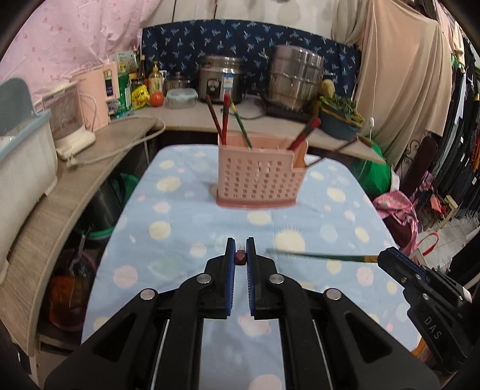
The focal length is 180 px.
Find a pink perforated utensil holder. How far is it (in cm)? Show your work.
Pixel: (262, 176)
Opposite edges: (260, 208), (263, 134)
Span in pixels = sqrt((263 - 260)^2 + (208 - 134)^2) = 74 px
Real span: about 16.0 cm
Depth = focal length * real span / span in pixels = 180 * 16.0 / 74 = 38.9 cm
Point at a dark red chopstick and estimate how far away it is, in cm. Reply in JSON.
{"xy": [314, 122], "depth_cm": 28.7}
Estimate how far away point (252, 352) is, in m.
0.19
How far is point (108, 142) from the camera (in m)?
0.44
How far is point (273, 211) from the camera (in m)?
0.41
